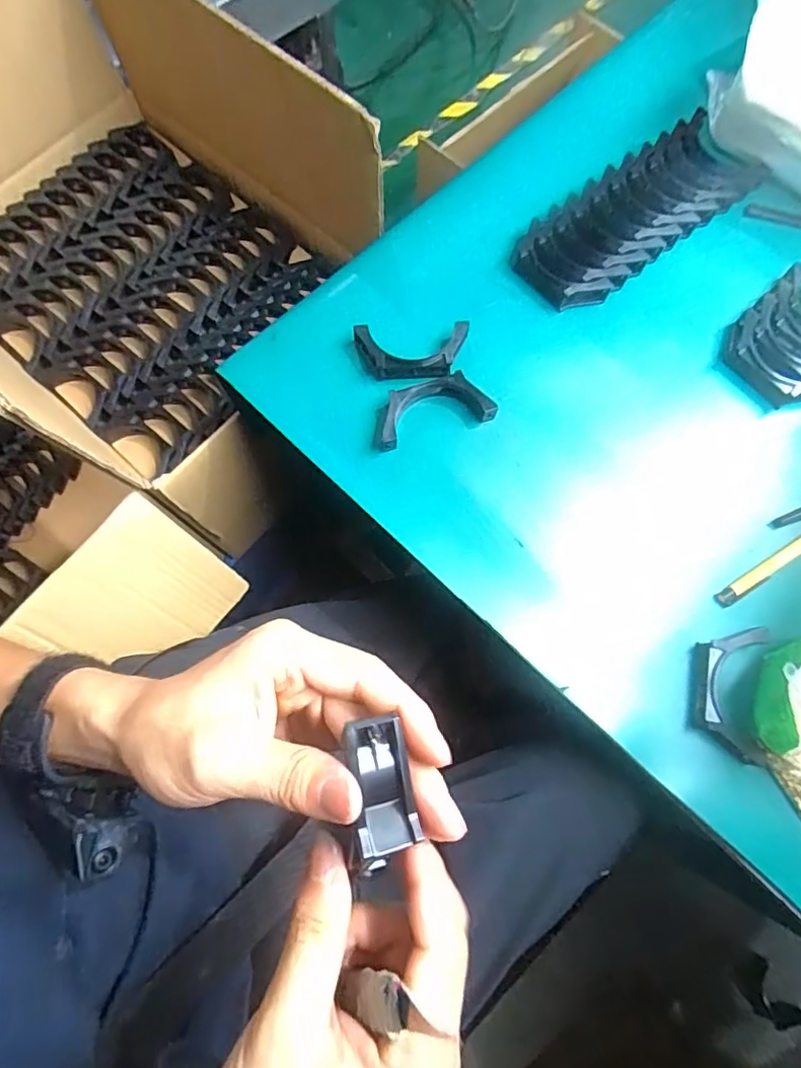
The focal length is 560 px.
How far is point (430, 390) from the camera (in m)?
0.443
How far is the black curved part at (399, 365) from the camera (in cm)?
46.4
